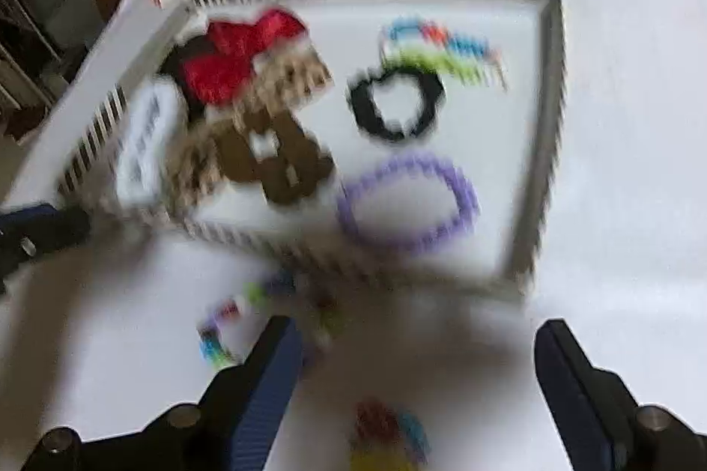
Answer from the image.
If the red bow and the black scrunchie were packed into a tray keeping their left-to-right order from the photo, which end would the red bow go in, right or left?
Left.
Taking max over x of the image's centre point and the red bow, which would be picked, the object or the centre?
The centre.
